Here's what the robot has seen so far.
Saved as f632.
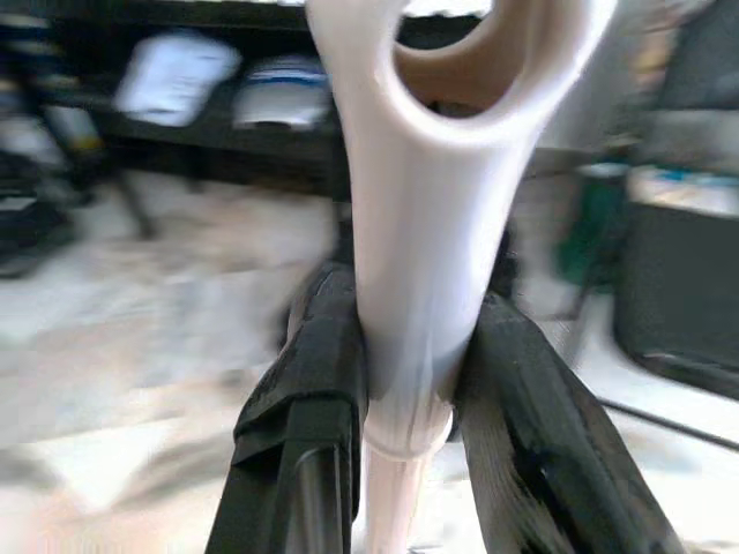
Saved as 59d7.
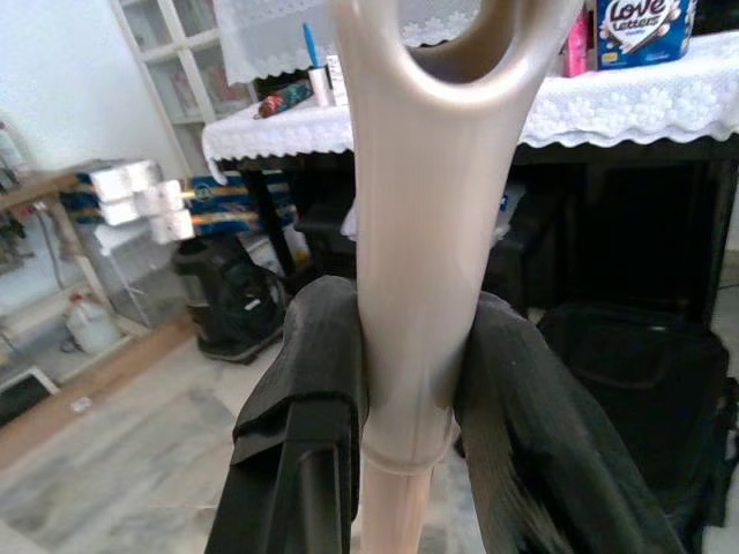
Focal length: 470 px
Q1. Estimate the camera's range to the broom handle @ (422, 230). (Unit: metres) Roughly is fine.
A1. 0.07 meters

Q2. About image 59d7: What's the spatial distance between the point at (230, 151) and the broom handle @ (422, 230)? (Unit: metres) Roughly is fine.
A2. 1.50 meters

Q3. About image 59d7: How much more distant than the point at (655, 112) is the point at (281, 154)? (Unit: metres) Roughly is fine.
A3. 0.54 meters

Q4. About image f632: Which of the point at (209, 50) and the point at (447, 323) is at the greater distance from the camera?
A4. the point at (209, 50)

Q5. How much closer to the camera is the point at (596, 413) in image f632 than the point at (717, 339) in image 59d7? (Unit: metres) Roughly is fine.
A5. 0.87 meters

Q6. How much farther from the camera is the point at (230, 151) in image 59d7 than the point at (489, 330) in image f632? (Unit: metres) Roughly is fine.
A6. 1.37 meters

